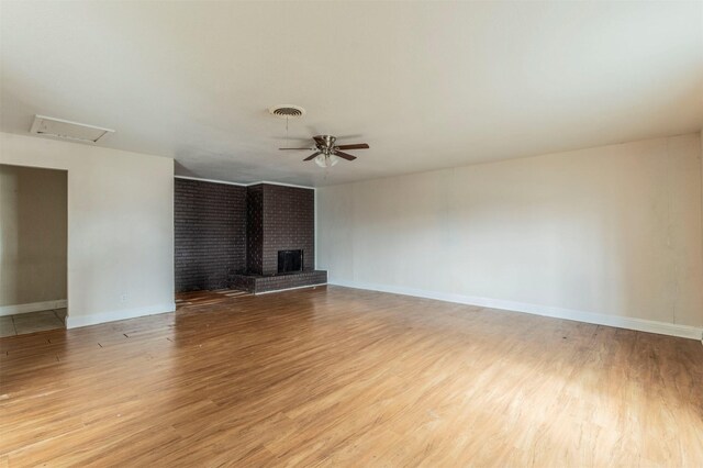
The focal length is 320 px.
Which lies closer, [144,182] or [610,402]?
[610,402]

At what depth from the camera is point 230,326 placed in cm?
451

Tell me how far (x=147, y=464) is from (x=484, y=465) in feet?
6.15

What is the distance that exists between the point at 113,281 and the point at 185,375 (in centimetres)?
276

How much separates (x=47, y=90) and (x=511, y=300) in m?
6.35

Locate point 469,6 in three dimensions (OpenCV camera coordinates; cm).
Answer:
(63, -122, 173)

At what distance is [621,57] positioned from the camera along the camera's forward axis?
2258 millimetres

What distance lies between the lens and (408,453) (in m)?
1.90

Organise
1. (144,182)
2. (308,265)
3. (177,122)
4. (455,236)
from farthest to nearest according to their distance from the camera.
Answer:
(308,265), (455,236), (144,182), (177,122)

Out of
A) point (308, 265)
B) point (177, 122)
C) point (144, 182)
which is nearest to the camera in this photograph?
point (177, 122)

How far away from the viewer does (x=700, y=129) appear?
151 inches

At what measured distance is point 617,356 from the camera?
342 cm

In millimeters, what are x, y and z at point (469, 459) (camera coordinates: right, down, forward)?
(674, 1289, 1845)

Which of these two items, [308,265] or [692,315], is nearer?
[692,315]

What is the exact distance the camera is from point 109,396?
8.43ft

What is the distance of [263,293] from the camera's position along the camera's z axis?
6.98m

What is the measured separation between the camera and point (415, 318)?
498cm

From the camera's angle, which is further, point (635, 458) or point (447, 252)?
point (447, 252)

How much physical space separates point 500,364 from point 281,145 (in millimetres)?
3729

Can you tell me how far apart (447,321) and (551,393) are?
7.09ft

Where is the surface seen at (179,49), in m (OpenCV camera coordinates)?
(-1.13, -1.21, 2.13)

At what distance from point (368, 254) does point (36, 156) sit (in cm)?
576

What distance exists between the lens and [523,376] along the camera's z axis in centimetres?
295
